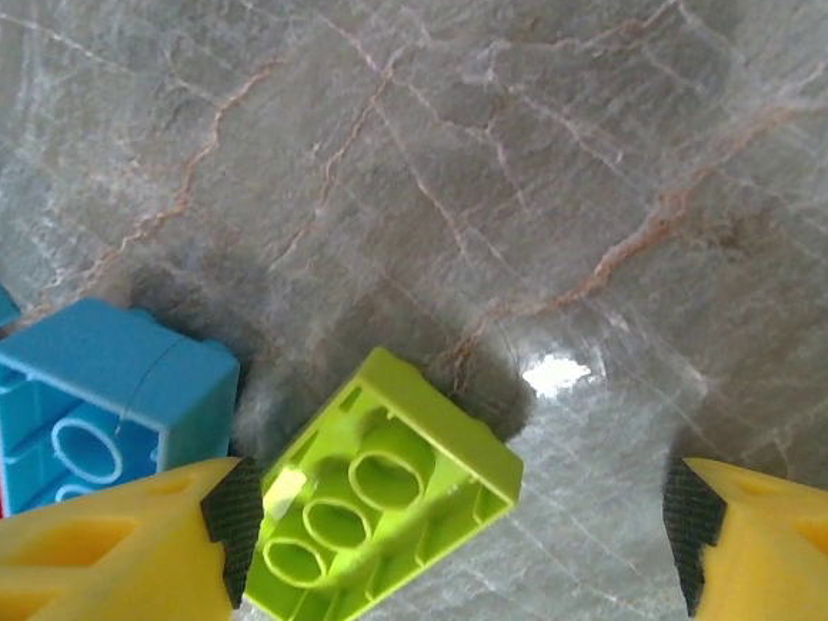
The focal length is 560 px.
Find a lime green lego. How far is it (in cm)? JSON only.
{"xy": [391, 478], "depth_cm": 9.4}
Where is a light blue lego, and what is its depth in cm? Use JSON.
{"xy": [109, 399], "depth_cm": 8.6}
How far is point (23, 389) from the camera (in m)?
0.091
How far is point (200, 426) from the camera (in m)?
0.096
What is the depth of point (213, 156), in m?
0.089
